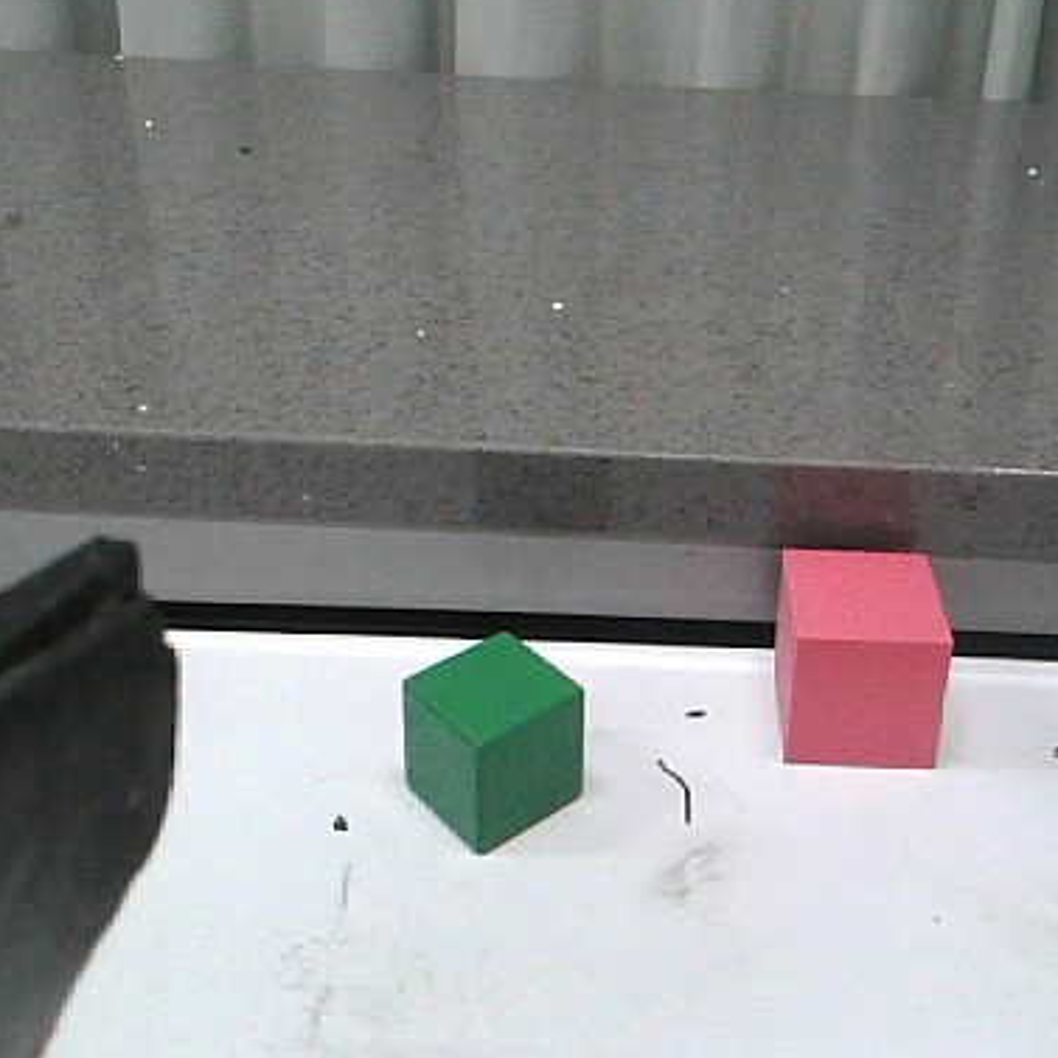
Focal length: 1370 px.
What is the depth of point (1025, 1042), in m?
0.428
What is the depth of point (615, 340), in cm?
66.0
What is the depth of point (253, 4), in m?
1.112
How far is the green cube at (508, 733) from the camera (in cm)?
50.9
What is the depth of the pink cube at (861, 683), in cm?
52.6
